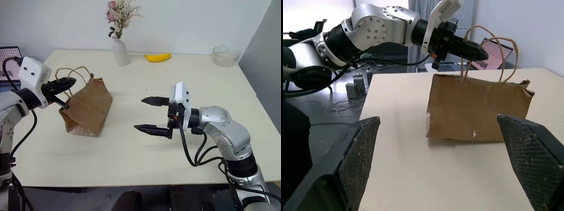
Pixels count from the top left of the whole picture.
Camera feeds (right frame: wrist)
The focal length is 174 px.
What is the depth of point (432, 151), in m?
0.34
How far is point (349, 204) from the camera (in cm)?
6.3
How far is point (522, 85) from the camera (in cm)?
32.9
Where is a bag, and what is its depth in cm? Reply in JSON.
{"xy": [477, 108], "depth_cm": 33.6}
